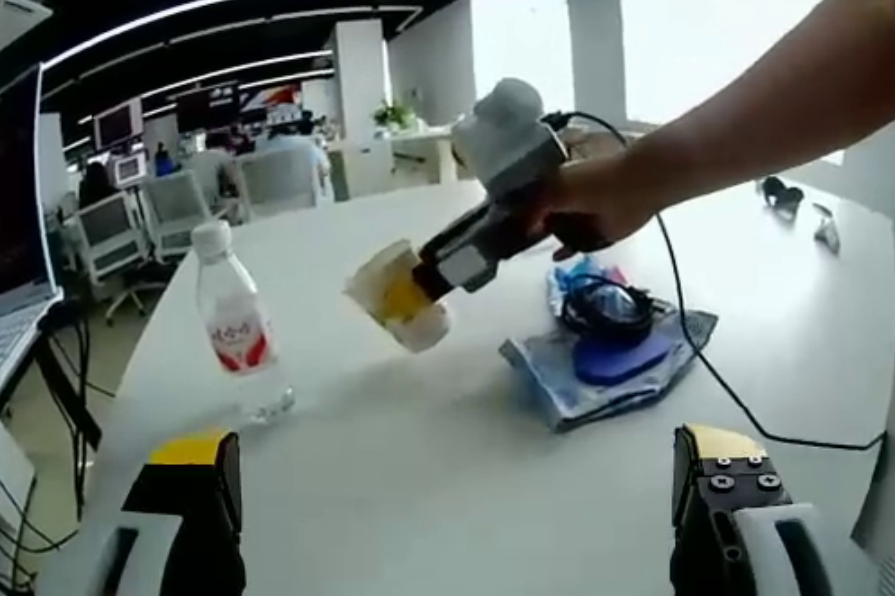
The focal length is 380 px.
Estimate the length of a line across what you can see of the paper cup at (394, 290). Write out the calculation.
Physical size ≈ 8.9 cm
Edge pixels: (371, 260), (436, 343)
Apparent size = √((436 - 371)² + (343 - 260)²) = 105 px
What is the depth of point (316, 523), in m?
0.208
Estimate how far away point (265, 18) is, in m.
3.929
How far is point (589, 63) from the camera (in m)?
2.758
